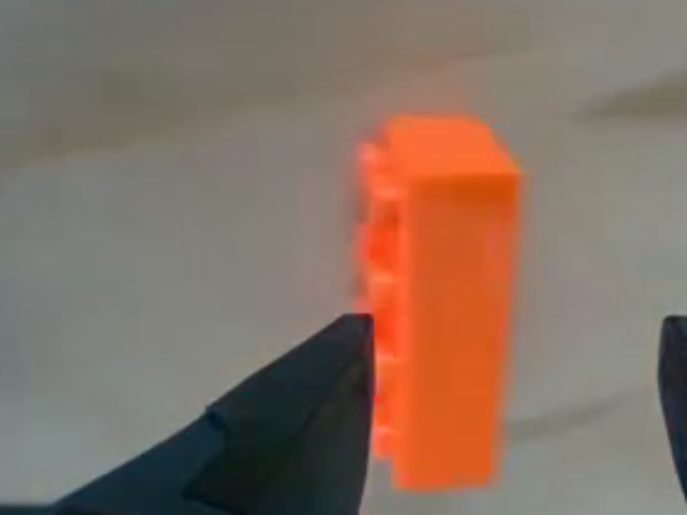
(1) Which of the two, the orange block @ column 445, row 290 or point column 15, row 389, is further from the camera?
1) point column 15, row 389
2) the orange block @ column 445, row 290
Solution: 1
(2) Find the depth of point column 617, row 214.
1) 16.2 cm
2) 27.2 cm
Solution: 1
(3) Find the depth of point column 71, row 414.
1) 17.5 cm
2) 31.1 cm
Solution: 1
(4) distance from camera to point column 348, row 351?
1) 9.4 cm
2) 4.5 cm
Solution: 1
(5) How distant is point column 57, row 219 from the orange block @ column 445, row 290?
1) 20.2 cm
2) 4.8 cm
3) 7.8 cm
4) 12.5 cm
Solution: 3
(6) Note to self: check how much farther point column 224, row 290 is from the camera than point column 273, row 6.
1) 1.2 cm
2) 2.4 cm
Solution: 2
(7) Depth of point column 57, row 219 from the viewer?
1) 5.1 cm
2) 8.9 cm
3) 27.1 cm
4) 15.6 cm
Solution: 4
